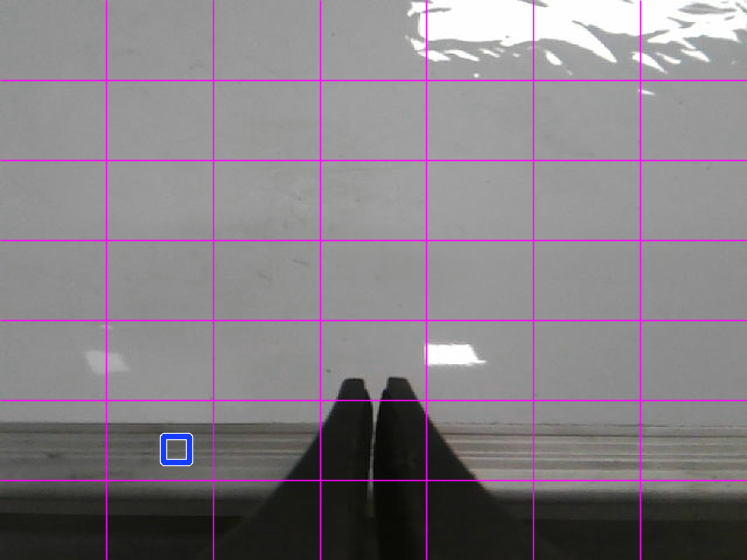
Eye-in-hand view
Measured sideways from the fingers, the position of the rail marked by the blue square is 60 mm left.
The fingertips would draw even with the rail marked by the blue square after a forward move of 50 mm.
